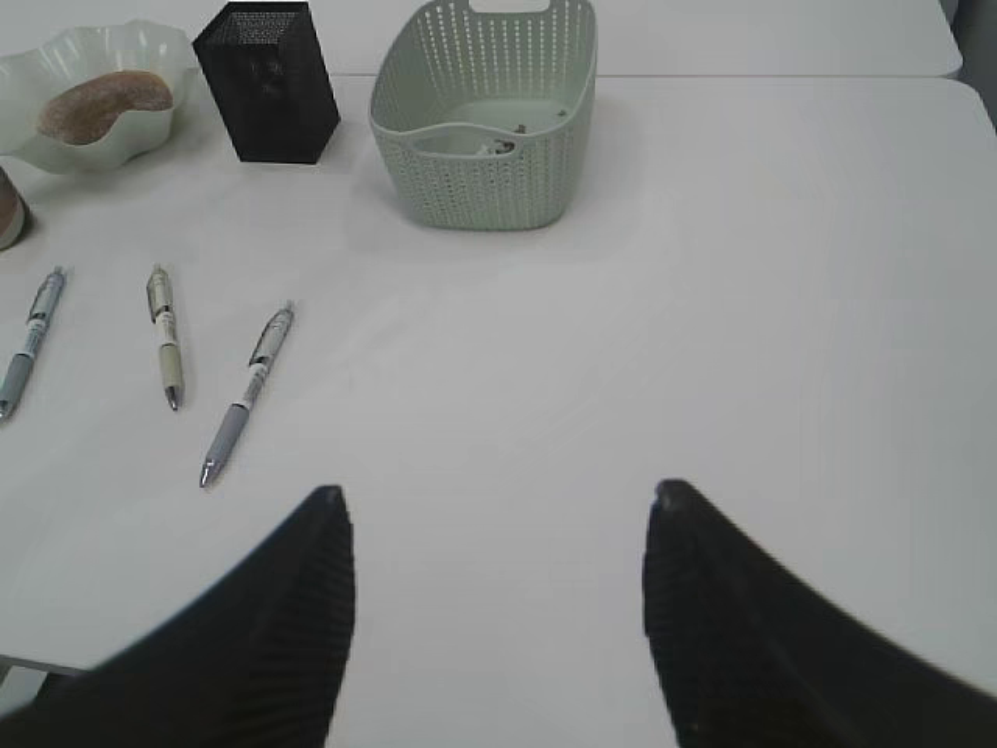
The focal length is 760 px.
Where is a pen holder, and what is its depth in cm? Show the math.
Pixel: (257, 50)
Endpoints: (215, 99), (324, 68)
Size in the image = √((324 - 215)² + (99 - 68)²) = 113 px
True size ≈ 9.3 cm
Depth = focal length × true size / size in the image = 760 × 9.3 / 113 = 62.5 cm
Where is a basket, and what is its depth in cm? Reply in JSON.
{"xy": [483, 94], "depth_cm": 69.2}
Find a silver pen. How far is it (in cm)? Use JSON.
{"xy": [271, 338], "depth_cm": 51.4}
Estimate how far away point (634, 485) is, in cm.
42.2
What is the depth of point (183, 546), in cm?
42.7
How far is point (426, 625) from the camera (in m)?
0.383
